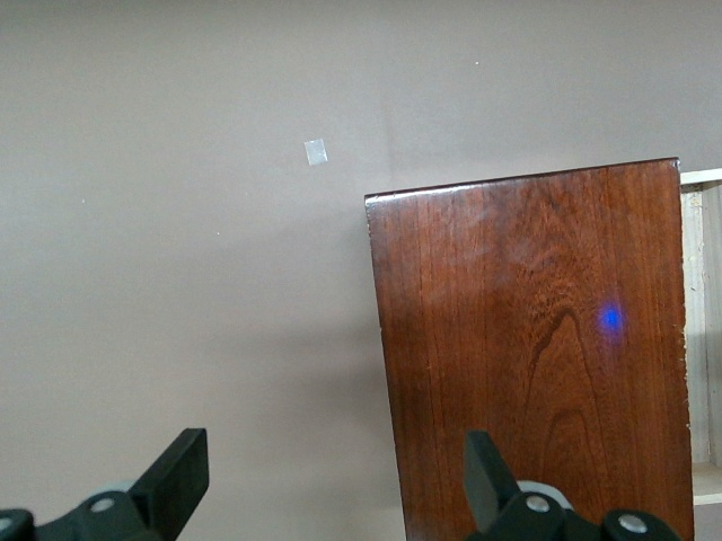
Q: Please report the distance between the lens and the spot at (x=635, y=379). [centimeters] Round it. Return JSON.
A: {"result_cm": 37}
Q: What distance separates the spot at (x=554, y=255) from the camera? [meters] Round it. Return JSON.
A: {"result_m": 0.36}
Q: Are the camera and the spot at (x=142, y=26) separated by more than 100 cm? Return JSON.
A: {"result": false}
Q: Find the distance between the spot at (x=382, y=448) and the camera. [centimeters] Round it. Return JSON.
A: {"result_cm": 60}
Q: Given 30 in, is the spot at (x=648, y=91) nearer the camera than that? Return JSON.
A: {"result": true}
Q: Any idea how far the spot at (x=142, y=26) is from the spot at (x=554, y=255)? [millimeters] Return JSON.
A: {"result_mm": 559}
